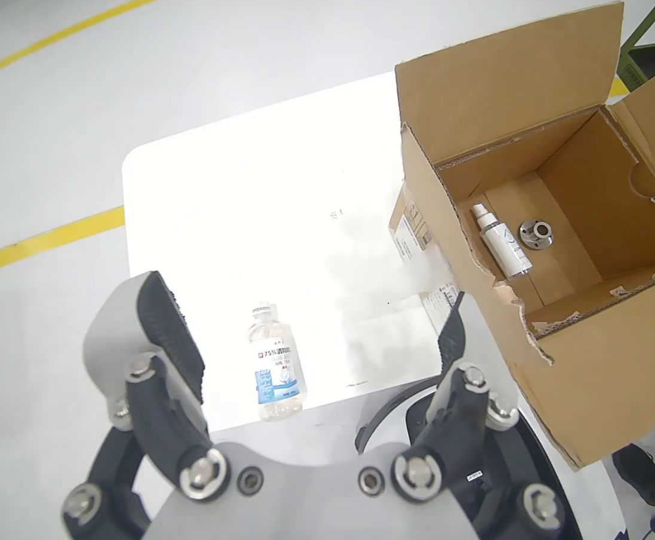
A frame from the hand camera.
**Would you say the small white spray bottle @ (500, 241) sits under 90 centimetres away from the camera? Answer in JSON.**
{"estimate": true}

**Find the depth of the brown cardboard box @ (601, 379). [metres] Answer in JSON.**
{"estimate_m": 0.273}

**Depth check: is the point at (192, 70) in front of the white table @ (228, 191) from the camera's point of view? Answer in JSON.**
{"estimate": false}

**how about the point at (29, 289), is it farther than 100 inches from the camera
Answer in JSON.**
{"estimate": false}

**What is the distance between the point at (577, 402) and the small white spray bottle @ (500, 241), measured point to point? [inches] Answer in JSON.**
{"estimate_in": 10.2}

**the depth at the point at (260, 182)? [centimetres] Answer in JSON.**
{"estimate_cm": 53.5}

